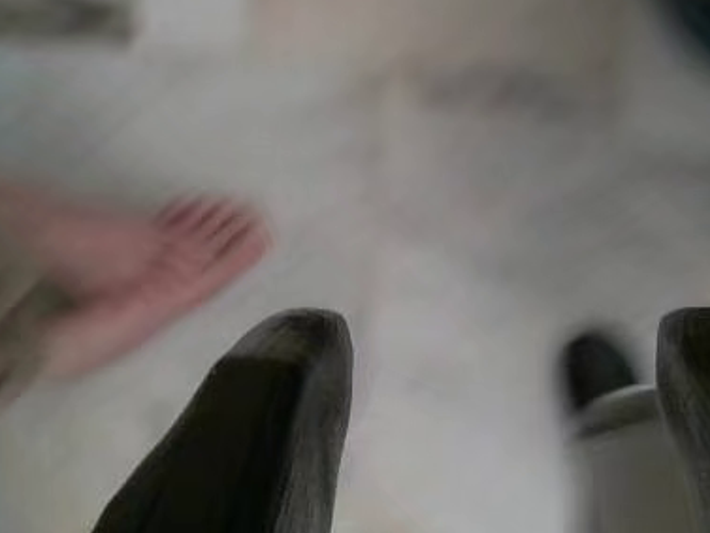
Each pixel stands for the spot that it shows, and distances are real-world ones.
The Euclidean distance from the point at (398, 522) to the point at (547, 366) measures 7.3 inches.
From the lens, the point at (547, 366) is about 24.1 inches away.
The point at (693, 458) is at a depth of 3.3 inches.
The Euclidean distance from the point at (400, 174) to the point at (709, 488) measures 22.6 inches.
The segment joining the point at (8, 262) and the point at (4, 36) has a length of 18.6 inches.
The camera sees the point at (8, 262) at a depth of 19.6 inches.
Seen from the camera, the point at (709, 488) lies at a depth of 3.2 inches.
The camera is separated from the point at (400, 174) by 25.4 inches.
